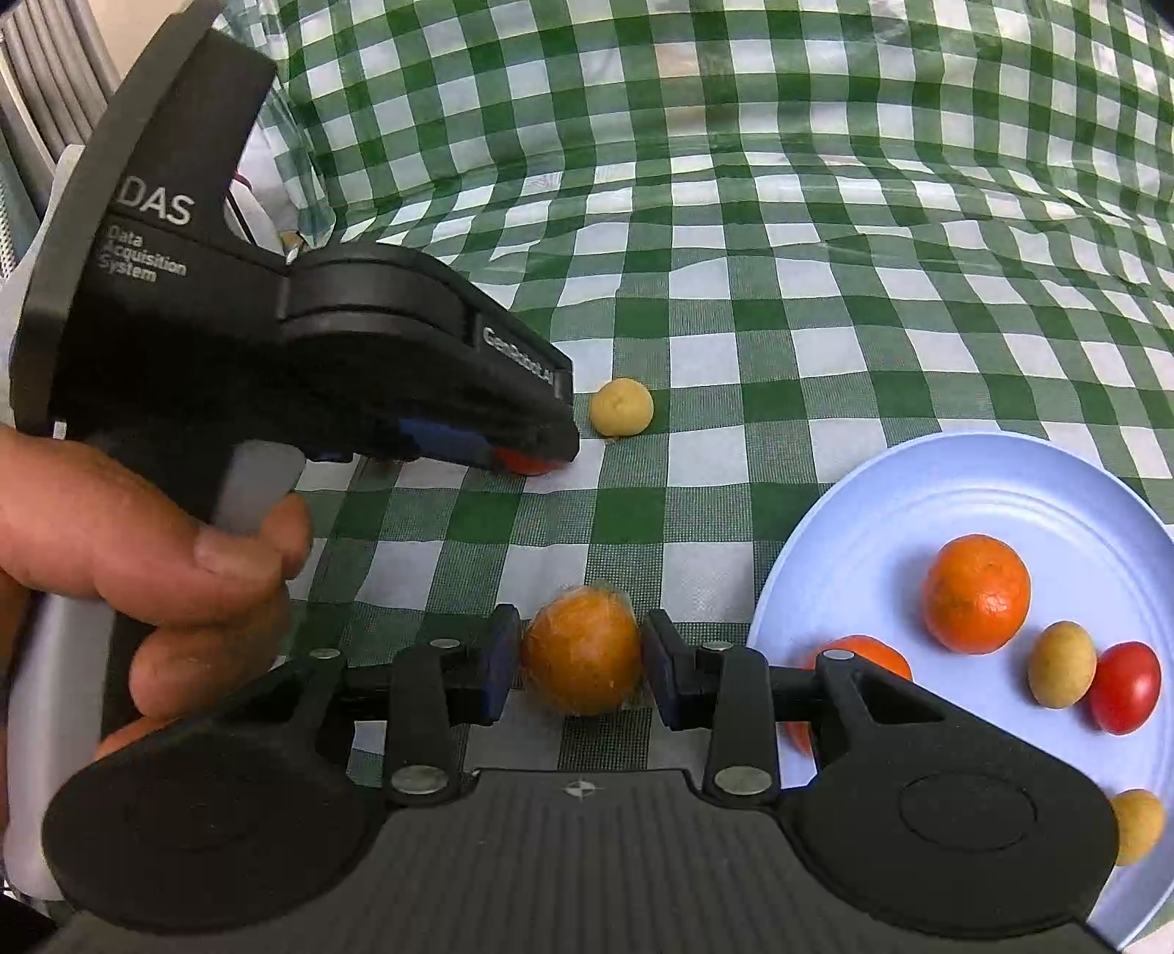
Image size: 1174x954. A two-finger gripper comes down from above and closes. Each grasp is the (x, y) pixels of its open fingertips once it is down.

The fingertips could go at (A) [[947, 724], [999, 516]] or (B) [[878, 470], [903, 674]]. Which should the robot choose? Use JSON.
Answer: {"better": "A", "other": "slips"}

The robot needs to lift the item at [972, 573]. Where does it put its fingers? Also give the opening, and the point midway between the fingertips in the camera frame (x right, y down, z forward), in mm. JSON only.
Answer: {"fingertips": [[909, 541], [1019, 671]], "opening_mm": 63, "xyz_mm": [129, 38, 148]}

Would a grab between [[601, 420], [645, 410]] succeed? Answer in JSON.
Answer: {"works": false, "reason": "too_narrow"}

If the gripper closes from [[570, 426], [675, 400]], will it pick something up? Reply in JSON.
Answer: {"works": true}

